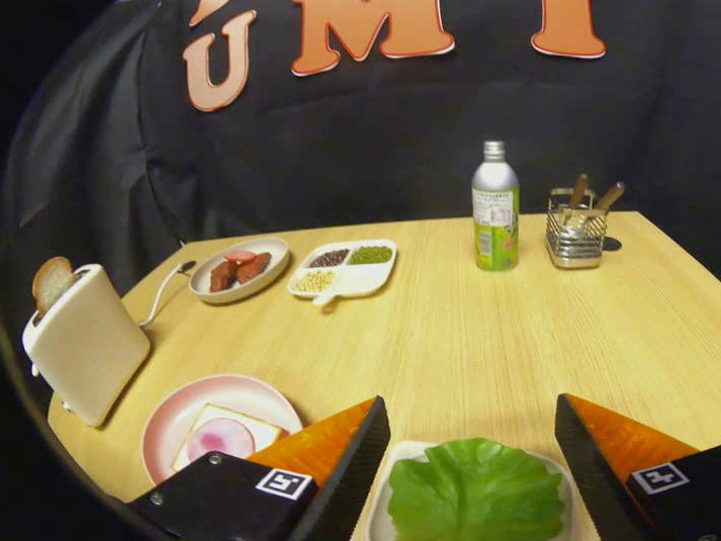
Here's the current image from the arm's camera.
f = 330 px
Query: Estimate how far from the lens point column 494, row 28 is. Use mm. Reply in plain English.
Result: 446 millimeters from the camera.
Query: Estimate how far from the lens point column 630, row 136 is. Use mm. Reply in plain English.
Result: 452 millimeters from the camera.
Query: Estimate how far from the lens point column 423, row 384 is. Use mm. Reply in plain English.
Result: 293 millimeters from the camera.
Query: Estimate how far from the lens point column 507, row 131 is. Use mm. Reply in plain English.
Result: 563 millimeters from the camera.
Query: Estimate how far from the lens point column 284, row 280 is. Use mm. Reply in plain English.
Result: 547 millimeters from the camera.
Query: Estimate how far from the lens point column 393, row 248 is. Use mm. Reply in plain English.
Result: 536 millimeters from the camera.
